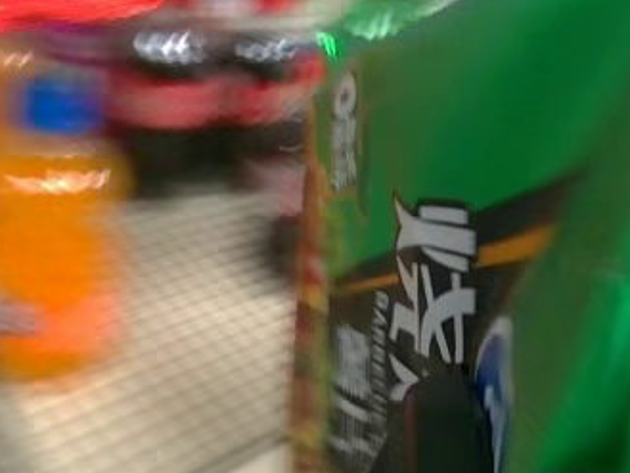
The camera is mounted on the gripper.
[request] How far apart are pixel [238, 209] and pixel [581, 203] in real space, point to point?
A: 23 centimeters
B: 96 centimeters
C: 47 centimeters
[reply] C
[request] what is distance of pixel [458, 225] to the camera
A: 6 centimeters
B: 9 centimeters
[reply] B
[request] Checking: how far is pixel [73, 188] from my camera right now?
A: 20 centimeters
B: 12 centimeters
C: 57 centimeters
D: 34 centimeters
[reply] D
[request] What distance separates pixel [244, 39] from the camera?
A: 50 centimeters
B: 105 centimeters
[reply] A
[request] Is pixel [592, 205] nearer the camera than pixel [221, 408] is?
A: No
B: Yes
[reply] B
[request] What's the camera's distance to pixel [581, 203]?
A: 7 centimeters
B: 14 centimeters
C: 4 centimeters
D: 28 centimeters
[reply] A
